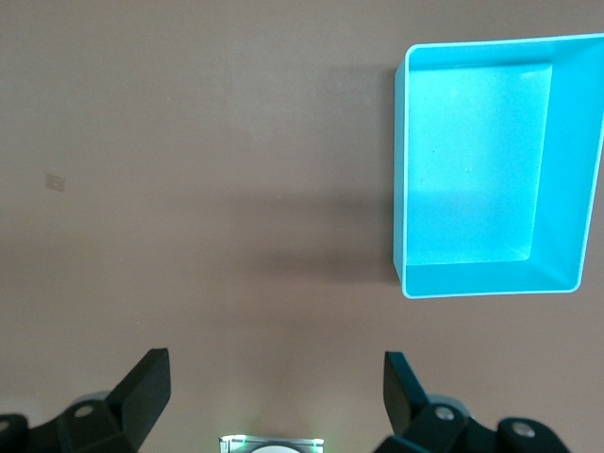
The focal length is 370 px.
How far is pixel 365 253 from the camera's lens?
1.932 feet

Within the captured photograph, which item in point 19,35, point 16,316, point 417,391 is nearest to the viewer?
point 417,391

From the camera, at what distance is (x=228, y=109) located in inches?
21.20

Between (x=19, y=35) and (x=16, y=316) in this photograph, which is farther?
(x=16, y=316)

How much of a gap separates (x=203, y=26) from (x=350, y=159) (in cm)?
28.1

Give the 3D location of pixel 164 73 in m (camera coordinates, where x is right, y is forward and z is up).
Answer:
(-0.203, 0.527, 0.225)

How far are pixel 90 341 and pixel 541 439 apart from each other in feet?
2.343

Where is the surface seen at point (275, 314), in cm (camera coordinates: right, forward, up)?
(-5.0, 61.8, -14.7)

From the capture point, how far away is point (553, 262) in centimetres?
52.8

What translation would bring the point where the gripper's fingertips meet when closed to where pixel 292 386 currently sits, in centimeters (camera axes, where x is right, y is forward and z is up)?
(-1.1, 48.9, -22.4)

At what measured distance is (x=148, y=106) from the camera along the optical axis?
1.769 feet

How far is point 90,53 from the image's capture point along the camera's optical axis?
1.714 ft

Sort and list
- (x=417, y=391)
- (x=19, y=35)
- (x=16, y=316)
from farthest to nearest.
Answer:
(x=16, y=316)
(x=19, y=35)
(x=417, y=391)

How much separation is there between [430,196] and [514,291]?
17.7 cm

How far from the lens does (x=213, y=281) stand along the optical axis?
1.987 feet

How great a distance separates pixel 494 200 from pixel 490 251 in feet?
0.271

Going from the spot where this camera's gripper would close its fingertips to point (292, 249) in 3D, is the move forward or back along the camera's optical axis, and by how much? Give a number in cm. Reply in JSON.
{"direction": "forward", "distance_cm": 42.6}

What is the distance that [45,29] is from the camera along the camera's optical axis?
0.516 m

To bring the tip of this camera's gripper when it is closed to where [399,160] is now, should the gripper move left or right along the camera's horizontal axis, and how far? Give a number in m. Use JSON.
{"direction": "right", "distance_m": 0.144}

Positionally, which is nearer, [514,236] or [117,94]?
[117,94]

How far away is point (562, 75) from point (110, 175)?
0.671 m

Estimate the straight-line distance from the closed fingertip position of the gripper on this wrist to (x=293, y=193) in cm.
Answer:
41.9

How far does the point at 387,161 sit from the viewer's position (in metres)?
0.553

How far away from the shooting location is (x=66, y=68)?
0.528 metres

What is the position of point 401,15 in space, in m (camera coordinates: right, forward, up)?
(0.135, 0.504, 0.295)

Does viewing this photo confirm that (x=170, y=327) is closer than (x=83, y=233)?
No

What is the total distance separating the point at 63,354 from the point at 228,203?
1.359 feet
